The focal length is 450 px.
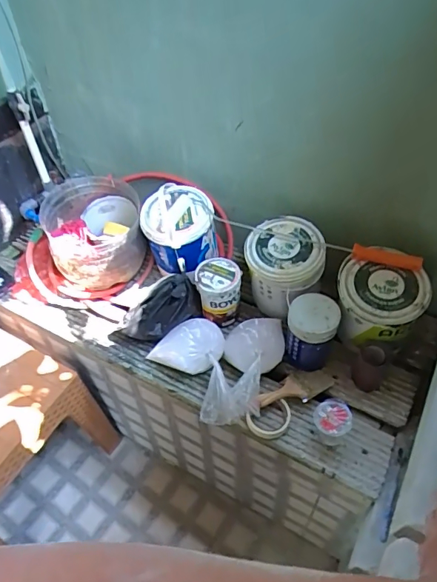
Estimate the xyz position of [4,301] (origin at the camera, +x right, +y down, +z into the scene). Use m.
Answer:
(-0.563, 0.028, 1.188)

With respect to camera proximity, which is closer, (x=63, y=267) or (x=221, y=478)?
(x=63, y=267)

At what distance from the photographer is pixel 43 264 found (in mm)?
1211

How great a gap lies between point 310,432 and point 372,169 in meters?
0.743

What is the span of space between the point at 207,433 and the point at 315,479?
0.277 metres

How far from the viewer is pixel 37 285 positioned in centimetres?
118.6

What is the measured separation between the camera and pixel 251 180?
1367 mm

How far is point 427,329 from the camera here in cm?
106.2

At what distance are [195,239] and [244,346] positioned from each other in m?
0.290

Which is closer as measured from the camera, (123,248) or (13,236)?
(123,248)

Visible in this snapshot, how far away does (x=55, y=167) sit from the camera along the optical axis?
1381mm

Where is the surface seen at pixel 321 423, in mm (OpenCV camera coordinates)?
(207, 268, 908)

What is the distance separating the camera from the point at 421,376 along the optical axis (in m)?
1.048

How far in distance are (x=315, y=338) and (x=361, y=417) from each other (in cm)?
22.1

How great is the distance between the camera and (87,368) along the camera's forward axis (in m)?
1.220

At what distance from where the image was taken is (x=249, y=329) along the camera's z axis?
102.6 centimetres

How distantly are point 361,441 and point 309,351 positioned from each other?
0.713ft

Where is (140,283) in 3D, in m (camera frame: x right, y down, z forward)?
(-0.223, -0.022, 1.285)

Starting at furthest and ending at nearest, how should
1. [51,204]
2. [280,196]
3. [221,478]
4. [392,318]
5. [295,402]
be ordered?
[280,196], [221,478], [51,204], [295,402], [392,318]

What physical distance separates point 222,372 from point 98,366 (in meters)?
0.348

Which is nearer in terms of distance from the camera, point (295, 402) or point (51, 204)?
point (295, 402)

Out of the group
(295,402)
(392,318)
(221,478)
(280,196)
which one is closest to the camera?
(392,318)

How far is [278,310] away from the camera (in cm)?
112.0
